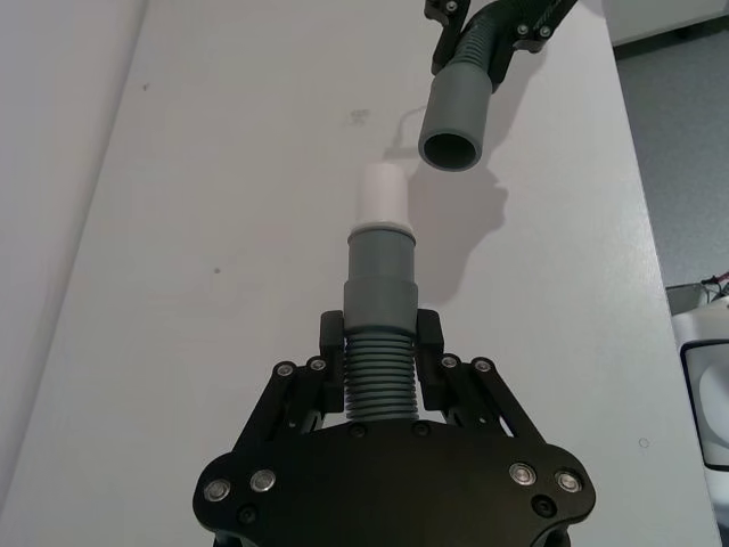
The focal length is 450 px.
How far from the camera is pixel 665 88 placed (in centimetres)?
111.8

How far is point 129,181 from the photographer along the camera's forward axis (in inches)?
16.14

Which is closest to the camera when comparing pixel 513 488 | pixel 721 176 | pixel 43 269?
pixel 513 488

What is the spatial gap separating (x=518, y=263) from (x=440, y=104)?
6.00 inches

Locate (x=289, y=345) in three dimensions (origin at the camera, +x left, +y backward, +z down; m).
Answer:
(0.050, -0.307, 0.048)

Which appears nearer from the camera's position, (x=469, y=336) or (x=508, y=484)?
(x=508, y=484)

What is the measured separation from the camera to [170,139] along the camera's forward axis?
1.409ft

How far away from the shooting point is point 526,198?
0.327 m

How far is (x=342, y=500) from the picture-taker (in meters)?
0.091

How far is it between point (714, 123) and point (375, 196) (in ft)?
4.093

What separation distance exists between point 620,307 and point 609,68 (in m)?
0.206

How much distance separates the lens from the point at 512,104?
0.370m

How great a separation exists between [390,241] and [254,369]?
18.1cm

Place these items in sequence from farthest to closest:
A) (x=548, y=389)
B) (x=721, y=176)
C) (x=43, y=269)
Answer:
(x=721, y=176) > (x=43, y=269) > (x=548, y=389)

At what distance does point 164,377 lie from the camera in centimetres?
30.9

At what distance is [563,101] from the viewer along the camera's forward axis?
35.8cm

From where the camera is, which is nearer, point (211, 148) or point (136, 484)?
point (136, 484)

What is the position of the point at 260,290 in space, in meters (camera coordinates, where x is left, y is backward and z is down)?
(0.076, -0.332, 0.011)

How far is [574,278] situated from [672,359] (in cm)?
7.2

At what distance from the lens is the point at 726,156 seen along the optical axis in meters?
0.998

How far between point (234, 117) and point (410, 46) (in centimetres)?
18.4

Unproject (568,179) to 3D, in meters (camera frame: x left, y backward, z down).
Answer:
(-0.151, -0.328, -0.071)

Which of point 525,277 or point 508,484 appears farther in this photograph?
point 525,277
